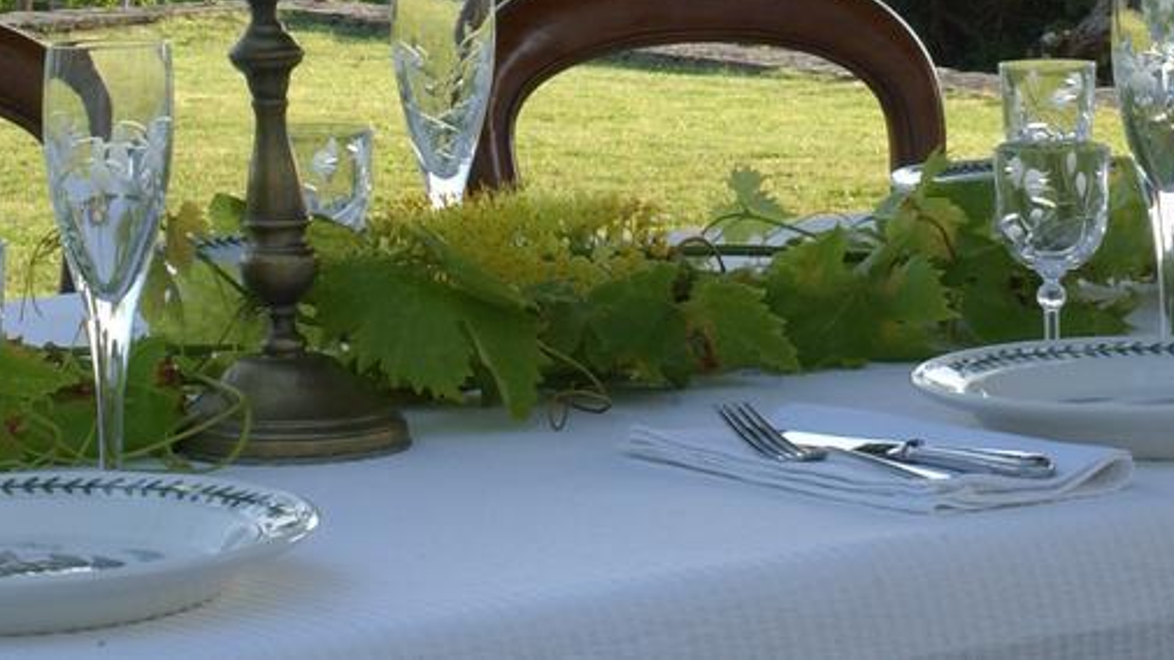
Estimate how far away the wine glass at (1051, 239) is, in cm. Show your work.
Opposite edges: (1051, 139), (1051, 339)
Actual span ~ 11.4 cm
Span in the image = 339 - 139 = 200 px
Focal length ~ 6520 px
Depth = focal length * actual span / span in the image = 6520 * 11.4 / 200 = 371.6 cm
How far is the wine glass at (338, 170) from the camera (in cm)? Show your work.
Opposite edges: (339, 123), (340, 227)
Actual span ~ 6.2 cm
Span in the image = sqrt((340 - 339)**2 + (227 - 123)**2) = 104 px
Depth = focal length * actual span / span in the image = 6520 * 6.2 / 104 = 388.7 cm
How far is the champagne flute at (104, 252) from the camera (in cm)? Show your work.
Opposite edges: (109, 44), (109, 466)
Actual span ~ 22.2 cm
Span in the image = 466 - 44 = 422 px
Depth = focal length * actual span / span in the image = 6520 * 22.2 / 422 = 343.0 cm
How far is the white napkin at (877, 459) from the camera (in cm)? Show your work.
Opposite edges: (641, 430), (1087, 494)
Actual span ~ 23.8 cm
Span in the image = sqrt((1087 - 641)**2 + (494 - 430)**2) = 451 px
Depth = focal length * actual span / span in the image = 6520 * 23.8 / 451 = 344.1 cm
